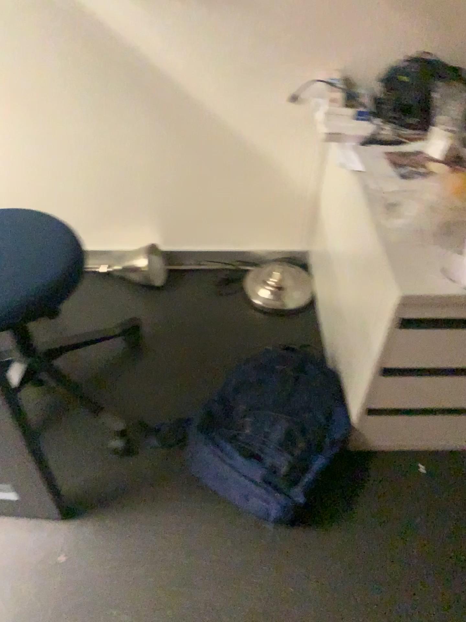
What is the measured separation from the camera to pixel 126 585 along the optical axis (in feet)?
3.90

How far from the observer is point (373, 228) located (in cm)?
118

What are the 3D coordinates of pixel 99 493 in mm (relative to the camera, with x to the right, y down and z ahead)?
(-341, 486, 1337)

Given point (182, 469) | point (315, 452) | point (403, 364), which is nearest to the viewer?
point (403, 364)

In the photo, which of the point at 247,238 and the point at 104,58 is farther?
the point at 247,238

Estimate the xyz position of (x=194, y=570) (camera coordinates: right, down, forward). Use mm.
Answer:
(-88, 620, 1209)

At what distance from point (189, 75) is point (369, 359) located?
0.95 m

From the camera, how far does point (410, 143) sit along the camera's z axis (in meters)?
1.38

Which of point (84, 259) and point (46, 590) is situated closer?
point (46, 590)

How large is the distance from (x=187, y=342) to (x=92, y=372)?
314 mm

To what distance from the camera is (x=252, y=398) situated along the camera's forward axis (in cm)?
140

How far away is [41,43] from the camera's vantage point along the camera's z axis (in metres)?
1.44

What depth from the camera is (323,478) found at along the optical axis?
1268 mm

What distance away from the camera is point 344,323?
1569 mm

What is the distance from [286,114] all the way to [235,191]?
12.4 inches

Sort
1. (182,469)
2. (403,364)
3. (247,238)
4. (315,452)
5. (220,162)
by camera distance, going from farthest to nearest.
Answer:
(247,238) → (220,162) → (182,469) → (315,452) → (403,364)

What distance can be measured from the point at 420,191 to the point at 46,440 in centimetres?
117

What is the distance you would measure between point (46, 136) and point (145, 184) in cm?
34

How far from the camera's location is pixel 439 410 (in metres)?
1.29

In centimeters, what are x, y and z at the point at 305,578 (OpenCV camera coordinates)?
(17, 64, 121)

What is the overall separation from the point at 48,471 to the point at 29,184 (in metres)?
0.97

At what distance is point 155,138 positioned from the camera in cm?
163

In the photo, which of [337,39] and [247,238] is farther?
[247,238]
